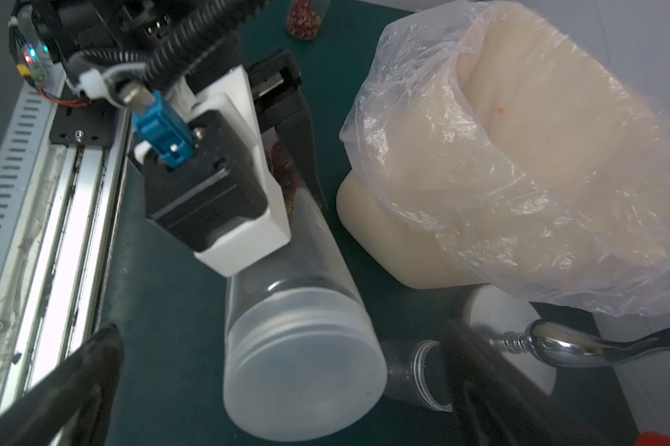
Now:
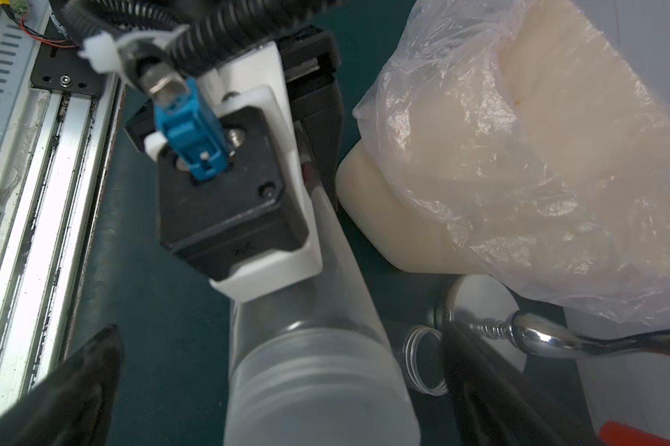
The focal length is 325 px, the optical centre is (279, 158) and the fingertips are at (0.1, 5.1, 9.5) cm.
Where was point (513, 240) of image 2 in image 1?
[497, 242]
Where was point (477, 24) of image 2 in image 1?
[436, 44]
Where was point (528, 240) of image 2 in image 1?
[511, 240]
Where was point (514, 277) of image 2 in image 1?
[506, 279]
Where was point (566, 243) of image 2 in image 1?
[546, 239]
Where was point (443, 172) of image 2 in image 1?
[421, 183]
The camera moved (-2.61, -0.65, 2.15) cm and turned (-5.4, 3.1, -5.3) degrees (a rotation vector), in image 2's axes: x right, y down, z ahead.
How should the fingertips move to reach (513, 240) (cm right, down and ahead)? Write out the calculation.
Same point in image 1: (497, 242)
Lens distortion: small
Corrected for the turn = (497, 242) rotated by (5.4, -3.1, 5.3) degrees = (461, 226)
Parallax in x = 461 - 513 = -52 px
Pixels from centre = 461 - 279 = 182 px
Depth = (focal length · move right - pixels from centre · move ahead) / parallax = (325 · (-2.61) - 182 · 2.15) / (-52) = (-848.25 - 391.3) / (-52) = -1239.55 / (-52) = 23.8 cm
Right of the camera ≈ 17.1 cm
Down from the camera ≈ 5.6 cm
From the fingertips = (right, down, depth) - fingertips = (17.1, 5.6, 23.8) - (0.1, 5.1, 9.5) = (17.0, 0.5, 14.3) cm
Between the fingers? no
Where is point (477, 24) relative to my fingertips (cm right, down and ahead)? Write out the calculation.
Same point in image 1: (436, 44)
Lens distortion: small
Corrected for the turn = (436, 44) rotated by (5.4, -3.1, 5.3) degrees = (431, 26)
Parallax in x = 431 - 477 = -46 px
Pixels from centre = 431 - 279 = 152 px
Depth = (focal length · move right - pixels from centre · move ahead) / parallax = (325 · (-2.61) - 152 · 2.15) / (-46) = (-848.25 - 326.8) / (-46) = -1175.05 / (-46) = 25.5 cm
Right of the camera ≈ 15.5 cm
Down from the camera ≈ -9.7 cm
From the fingertips = (right, down, depth) - fingertips = (15.5, -9.7, 25.5) - (0.1, 5.1, 9.5) = (15.4, -14.8, 16.0) cm
Between the fingers? no
